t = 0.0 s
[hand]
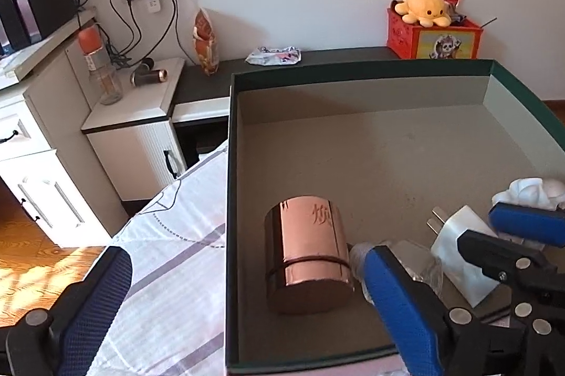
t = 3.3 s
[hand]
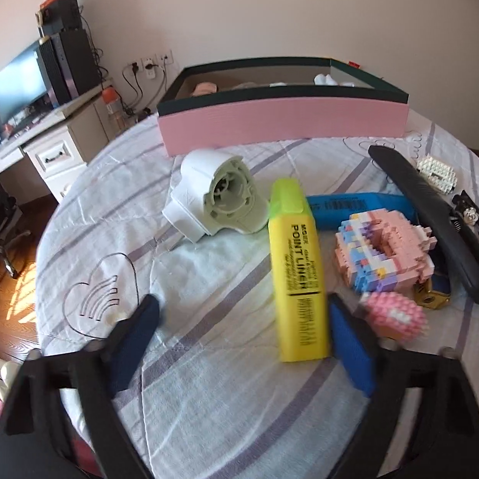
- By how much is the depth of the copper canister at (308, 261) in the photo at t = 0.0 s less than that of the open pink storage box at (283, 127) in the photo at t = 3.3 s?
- 7.3 cm
